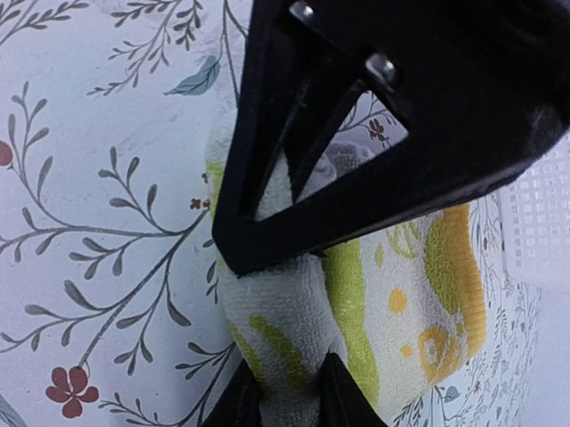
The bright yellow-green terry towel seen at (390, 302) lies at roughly 12.3 cm from the camera.
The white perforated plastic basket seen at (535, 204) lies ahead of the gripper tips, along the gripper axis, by 12.7 cm.
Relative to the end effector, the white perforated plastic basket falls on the right.
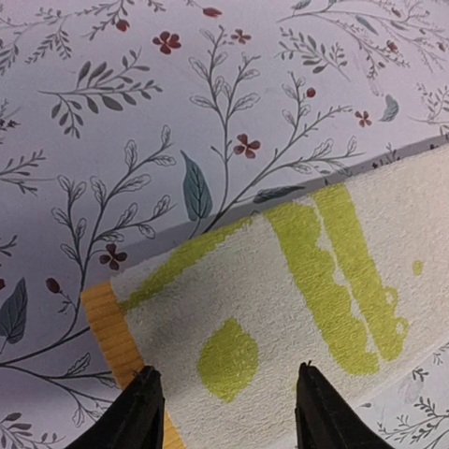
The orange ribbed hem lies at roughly 12.8 cm from the camera.
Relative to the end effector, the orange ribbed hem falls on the left.
